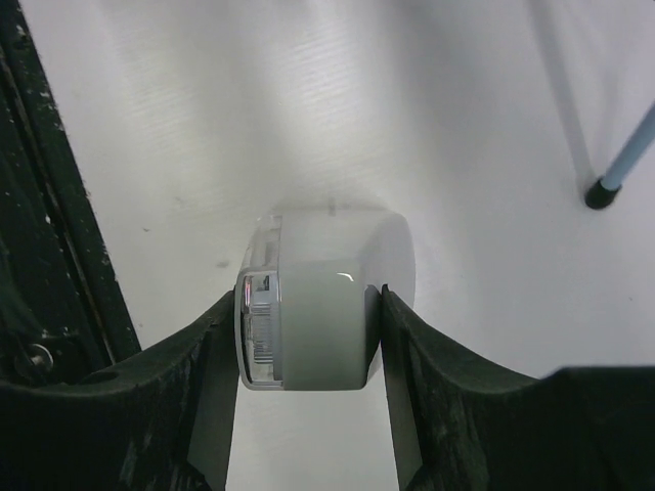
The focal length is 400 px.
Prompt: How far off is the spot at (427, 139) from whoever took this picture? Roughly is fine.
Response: It's about 32cm away.

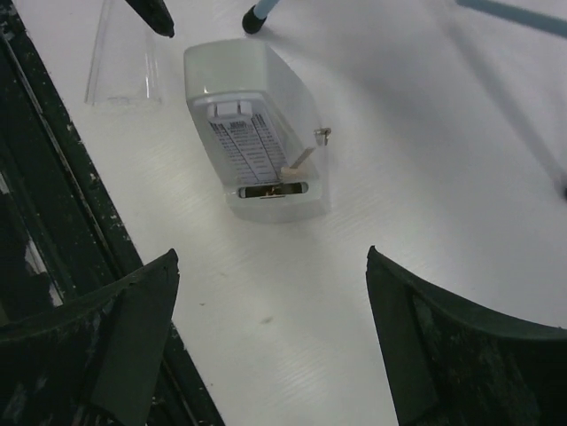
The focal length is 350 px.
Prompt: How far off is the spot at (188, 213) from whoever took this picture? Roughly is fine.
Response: It's about 35cm away.

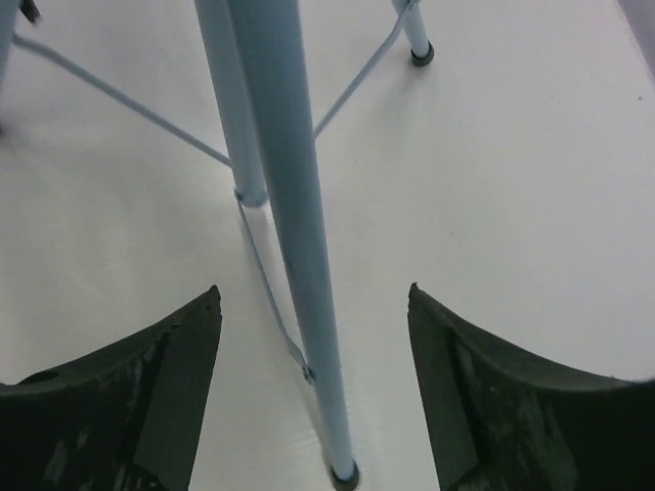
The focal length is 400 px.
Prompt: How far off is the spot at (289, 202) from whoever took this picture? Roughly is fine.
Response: It's about 10cm away.

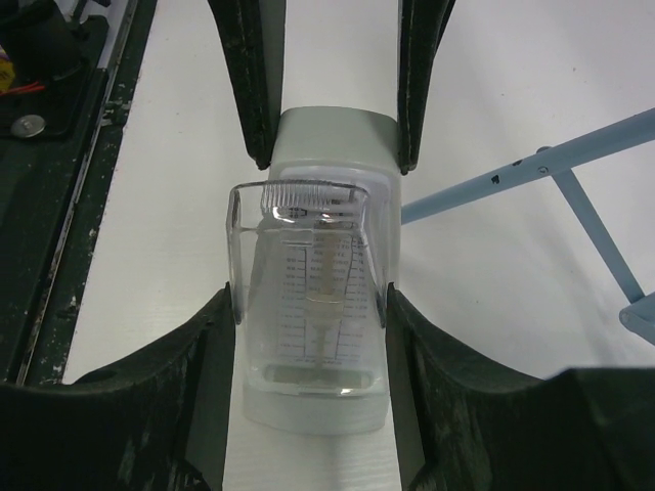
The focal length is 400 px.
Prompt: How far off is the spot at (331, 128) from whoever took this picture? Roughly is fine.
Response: It's about 12cm away.

